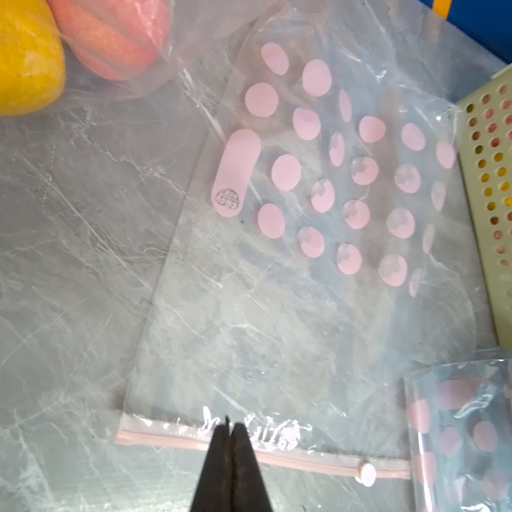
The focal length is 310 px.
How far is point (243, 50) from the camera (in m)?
0.254
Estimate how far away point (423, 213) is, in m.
0.318
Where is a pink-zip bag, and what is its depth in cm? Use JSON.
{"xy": [319, 286], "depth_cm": 25.7}
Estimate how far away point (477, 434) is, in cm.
31.0
